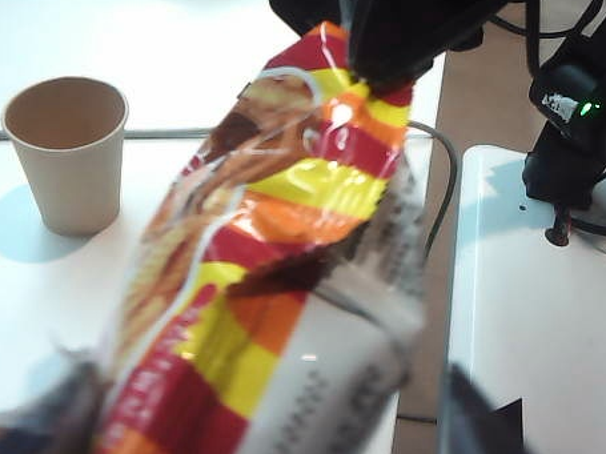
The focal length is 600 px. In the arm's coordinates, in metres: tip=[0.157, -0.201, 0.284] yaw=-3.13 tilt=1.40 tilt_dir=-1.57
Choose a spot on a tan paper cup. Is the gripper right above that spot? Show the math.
Tan paper cup: pixel (63, 123)
Spot straight below the gripper: (267, 385)
Gap right in the picture: about -0.163 m
Gap up in the picture: about 0.284 m
Picture right, in the arm's axes = (cos(yaw), sin(yaw)) = (cos(-3.13), sin(-3.13)) = (-1.000, -0.012)
Picture up, in the arm's axes = (-sin(yaw), cos(yaw)) = (0.012, -1.000)
Move = gap right * picture right + gap up * picture up = -0.163 * (-1.000, -0.012) + 0.284 * (0.012, -1.000) = (0.166, -0.282) m
Target = tip + move = (0.157, -0.201) + (0.166, -0.282) = (0.323, -0.483) m
Distance to move = sqrt(0.166^2 + (-0.282)^2) = 0.327 m
Lined up (within 0.02 m)? 0.327 >= 0.02, so no
